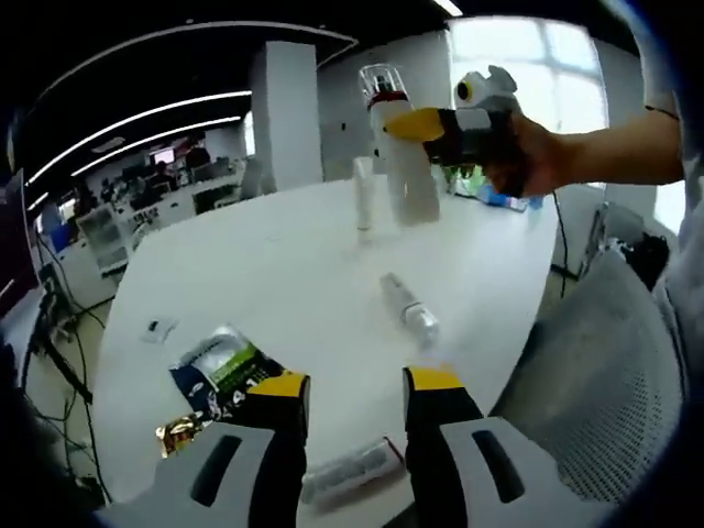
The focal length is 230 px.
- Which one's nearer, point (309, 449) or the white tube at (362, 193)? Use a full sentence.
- Between the white tube at (362, 193) and point (309, 449), the nearer to the camera turns out to be point (309, 449).
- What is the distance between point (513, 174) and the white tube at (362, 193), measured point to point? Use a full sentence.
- As the crow flies, point (513, 174) to the white tube at (362, 193) is 11.9 inches.
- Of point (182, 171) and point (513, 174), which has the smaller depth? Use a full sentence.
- Out of point (182, 171) and point (513, 174), closest to the camera is point (513, 174).
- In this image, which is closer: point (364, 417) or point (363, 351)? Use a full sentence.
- In the depth comparison of point (364, 417) and point (363, 351), the closer one is point (364, 417).
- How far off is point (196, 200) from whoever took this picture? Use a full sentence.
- Point (196, 200) sits 74.7 inches from the camera.
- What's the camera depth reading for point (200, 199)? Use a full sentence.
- Measured from the camera, point (200, 199) is 77.8 inches away.
